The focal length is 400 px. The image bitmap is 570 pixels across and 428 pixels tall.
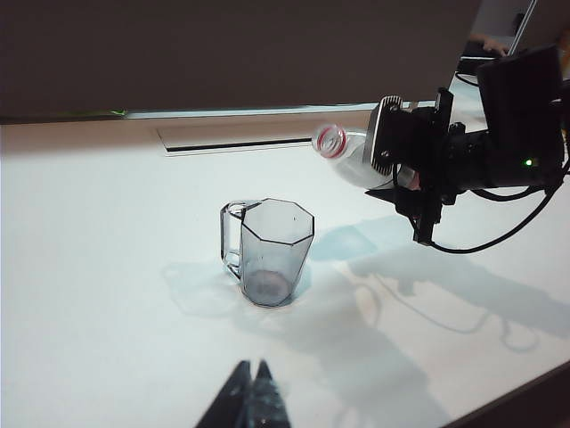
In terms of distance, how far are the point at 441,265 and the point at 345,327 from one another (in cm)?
20.1

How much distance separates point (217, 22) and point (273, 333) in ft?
1.95

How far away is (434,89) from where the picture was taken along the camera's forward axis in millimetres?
1107

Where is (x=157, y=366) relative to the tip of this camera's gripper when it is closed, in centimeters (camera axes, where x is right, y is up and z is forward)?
(-12.0, -10.6, 29.3)

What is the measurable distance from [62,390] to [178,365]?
99mm

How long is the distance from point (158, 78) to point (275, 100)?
0.26 meters

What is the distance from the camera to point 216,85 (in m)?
0.84

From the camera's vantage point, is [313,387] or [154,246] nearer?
[313,387]

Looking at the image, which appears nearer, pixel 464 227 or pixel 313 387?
pixel 313 387

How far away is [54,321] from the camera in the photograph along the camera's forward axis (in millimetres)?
411

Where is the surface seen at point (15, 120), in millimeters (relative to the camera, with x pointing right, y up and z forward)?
(-497, 169, 727)

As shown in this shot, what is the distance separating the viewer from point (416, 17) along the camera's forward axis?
0.93 metres

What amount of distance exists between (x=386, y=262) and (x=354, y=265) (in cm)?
5.0

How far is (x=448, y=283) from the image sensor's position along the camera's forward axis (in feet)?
1.80

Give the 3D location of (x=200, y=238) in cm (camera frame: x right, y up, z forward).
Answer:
(-12.4, -3.2, 54.8)

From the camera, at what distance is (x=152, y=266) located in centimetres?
49.4

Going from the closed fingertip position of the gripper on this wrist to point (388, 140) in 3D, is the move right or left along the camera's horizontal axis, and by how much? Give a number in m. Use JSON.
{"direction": "right", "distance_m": 0.103}

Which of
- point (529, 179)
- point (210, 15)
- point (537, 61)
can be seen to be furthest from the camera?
point (210, 15)

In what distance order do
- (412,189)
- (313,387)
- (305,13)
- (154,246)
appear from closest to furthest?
1. (313,387)
2. (412,189)
3. (154,246)
4. (305,13)

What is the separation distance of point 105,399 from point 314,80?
0.77 m

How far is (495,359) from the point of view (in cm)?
45.5

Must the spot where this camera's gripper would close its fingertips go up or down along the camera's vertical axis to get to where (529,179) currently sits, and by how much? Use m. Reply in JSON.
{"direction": "up", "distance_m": 0.069}

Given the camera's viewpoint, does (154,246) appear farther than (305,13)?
No

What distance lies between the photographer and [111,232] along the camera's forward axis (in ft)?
1.74

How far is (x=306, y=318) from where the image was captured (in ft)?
1.51

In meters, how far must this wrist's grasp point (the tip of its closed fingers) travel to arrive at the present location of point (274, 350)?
0.34

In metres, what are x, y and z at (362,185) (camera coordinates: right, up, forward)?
(0.077, 0.033, 0.439)
